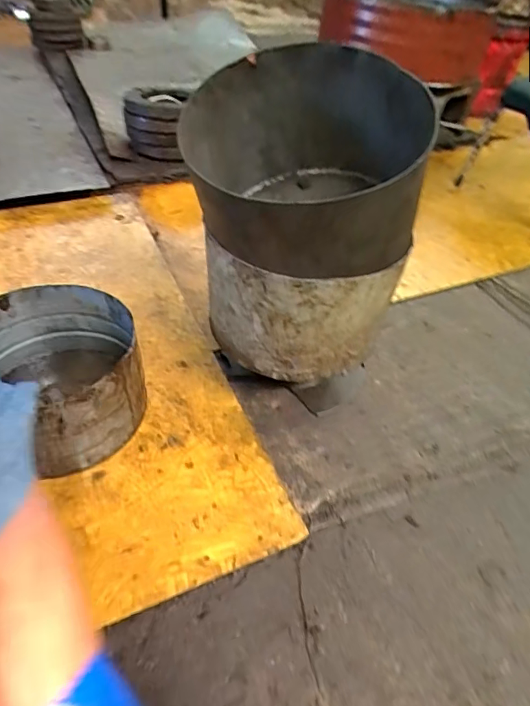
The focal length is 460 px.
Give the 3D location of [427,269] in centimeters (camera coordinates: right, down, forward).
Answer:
(38.8, -20.0, 110.7)

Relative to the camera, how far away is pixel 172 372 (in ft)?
2.664

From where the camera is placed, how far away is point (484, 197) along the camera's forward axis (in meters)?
1.456

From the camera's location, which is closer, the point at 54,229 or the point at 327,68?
the point at 327,68

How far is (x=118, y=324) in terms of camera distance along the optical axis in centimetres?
75.7

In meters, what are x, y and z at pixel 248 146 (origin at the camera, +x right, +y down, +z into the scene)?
(-0.024, -0.303, 0.678)

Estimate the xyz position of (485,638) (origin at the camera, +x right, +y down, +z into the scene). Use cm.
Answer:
(25.8, 33.5, 54.2)

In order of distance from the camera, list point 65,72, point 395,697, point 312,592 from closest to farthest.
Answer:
point 395,697 < point 312,592 < point 65,72

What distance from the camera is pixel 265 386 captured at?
0.812 m

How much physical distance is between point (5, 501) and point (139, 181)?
1.211 m

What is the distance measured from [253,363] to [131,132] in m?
1.028

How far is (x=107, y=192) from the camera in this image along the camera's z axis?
1.230 metres

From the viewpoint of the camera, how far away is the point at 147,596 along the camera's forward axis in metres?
0.546

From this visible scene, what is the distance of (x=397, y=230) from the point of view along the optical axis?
50.9cm

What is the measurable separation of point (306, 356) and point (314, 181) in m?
0.280

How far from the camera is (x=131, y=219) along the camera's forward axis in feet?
3.855

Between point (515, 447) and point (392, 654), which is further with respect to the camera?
point (515, 447)

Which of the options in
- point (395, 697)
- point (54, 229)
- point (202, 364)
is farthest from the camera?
point (54, 229)

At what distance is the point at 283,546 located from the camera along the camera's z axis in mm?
600

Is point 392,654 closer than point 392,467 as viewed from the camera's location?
Yes

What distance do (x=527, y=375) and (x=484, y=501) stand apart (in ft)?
1.074

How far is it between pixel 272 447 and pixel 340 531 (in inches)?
6.27

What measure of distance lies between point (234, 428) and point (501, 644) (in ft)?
1.430
